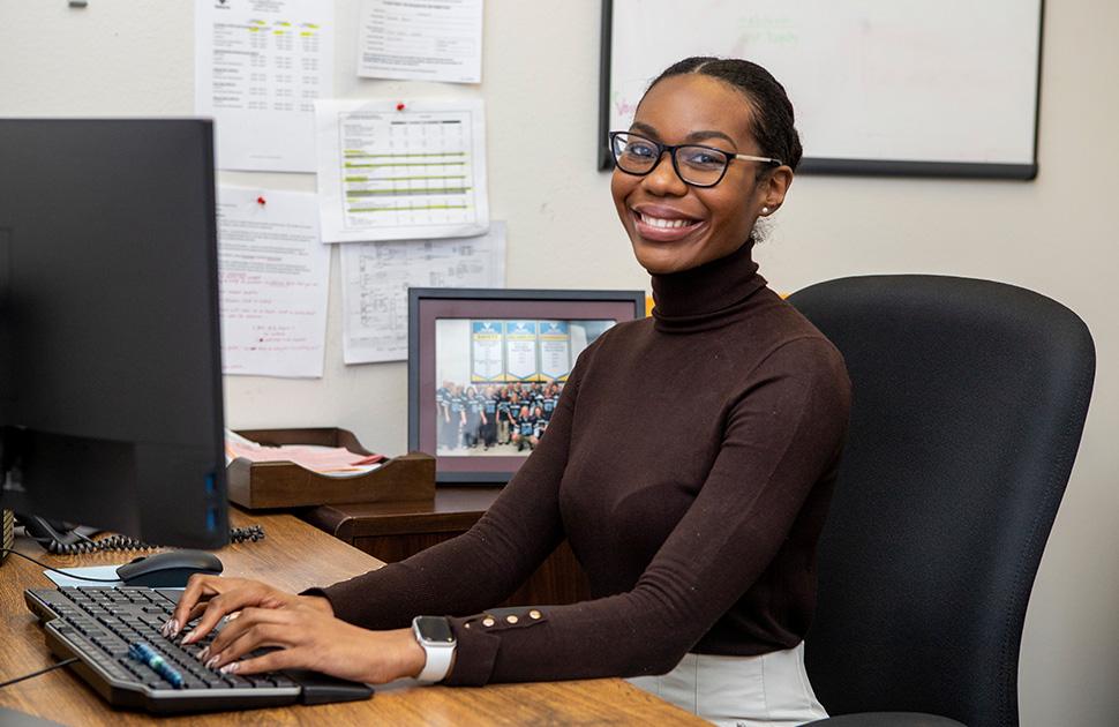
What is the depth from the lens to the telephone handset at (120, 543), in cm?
160.9
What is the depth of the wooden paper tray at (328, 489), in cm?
190.3
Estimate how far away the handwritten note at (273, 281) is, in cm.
218.8
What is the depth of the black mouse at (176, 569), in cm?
139.3
